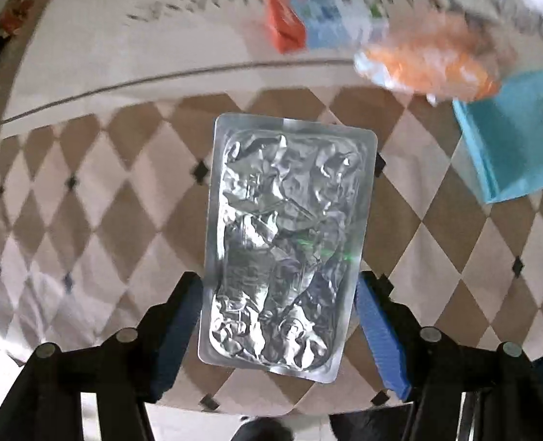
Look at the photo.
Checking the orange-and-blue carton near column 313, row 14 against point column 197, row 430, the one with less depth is the orange-and-blue carton near column 313, row 14.
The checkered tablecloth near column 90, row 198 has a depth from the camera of 22.1 cm.
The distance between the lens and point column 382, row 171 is 20.6 cm.
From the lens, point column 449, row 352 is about 6.9 cm away.
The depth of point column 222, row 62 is 22.2 cm.
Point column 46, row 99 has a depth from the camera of 23.6 cm.
